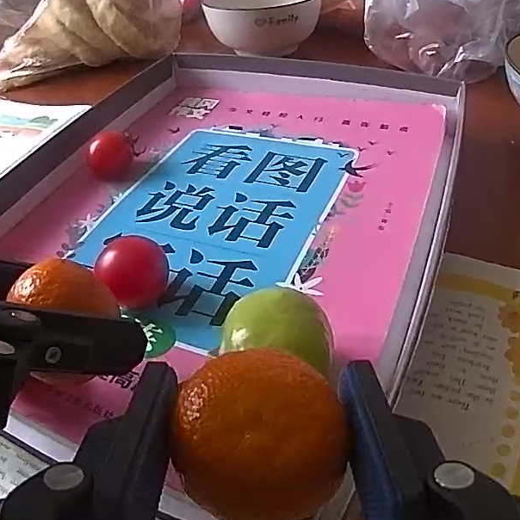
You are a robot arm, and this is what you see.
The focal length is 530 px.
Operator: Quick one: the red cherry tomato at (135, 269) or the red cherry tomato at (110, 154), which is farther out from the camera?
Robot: The more distant is the red cherry tomato at (110, 154).
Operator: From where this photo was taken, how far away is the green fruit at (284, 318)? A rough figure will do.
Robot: The depth is 164 mm.
